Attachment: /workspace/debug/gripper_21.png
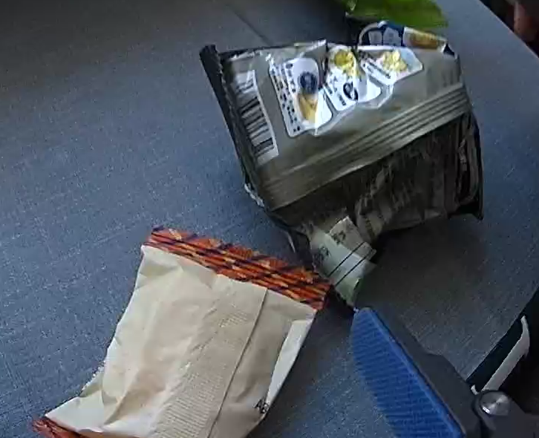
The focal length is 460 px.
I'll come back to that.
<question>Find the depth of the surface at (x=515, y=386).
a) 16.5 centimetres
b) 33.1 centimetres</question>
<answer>a</answer>
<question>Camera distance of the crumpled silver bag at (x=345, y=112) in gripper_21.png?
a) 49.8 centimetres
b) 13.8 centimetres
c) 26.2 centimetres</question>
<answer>b</answer>
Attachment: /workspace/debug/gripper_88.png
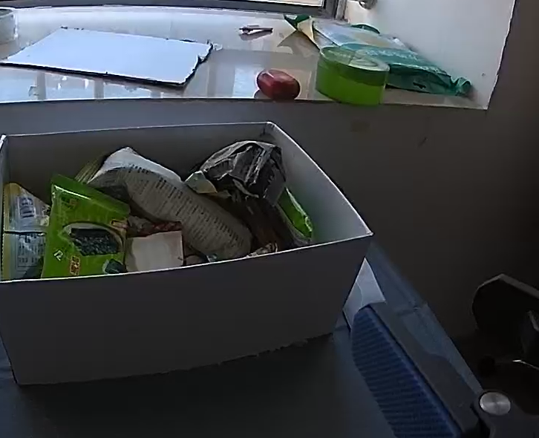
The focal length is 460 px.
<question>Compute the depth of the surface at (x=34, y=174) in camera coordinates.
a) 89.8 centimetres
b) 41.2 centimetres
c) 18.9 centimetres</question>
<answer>b</answer>
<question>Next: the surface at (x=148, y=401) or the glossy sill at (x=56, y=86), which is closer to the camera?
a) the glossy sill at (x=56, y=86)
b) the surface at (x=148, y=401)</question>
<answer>b</answer>
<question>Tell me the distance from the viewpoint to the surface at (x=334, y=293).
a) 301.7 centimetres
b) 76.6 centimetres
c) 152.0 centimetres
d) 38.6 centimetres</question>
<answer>d</answer>
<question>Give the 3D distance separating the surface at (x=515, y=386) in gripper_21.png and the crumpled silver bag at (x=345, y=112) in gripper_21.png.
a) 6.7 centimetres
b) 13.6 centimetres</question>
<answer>b</answer>
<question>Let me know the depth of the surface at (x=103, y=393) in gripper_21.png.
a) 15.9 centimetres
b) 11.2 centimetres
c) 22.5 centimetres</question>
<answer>b</answer>
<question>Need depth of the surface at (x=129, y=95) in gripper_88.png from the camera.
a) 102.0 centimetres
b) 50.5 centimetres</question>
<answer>b</answer>
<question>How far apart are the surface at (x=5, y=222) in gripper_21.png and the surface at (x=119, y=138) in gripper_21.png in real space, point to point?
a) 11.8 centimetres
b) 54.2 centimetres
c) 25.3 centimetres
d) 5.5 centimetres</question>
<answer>d</answer>
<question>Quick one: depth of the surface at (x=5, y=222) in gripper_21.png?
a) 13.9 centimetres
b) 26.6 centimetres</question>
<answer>a</answer>
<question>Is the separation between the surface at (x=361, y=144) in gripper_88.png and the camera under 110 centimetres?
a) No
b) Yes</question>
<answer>b</answer>
